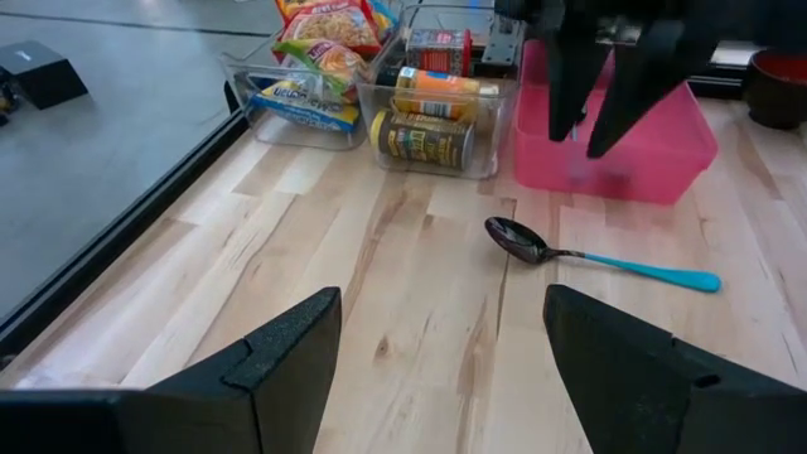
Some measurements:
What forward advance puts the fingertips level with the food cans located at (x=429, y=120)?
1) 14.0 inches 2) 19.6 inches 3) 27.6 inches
1
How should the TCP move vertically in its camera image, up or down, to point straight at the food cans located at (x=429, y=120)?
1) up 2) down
1
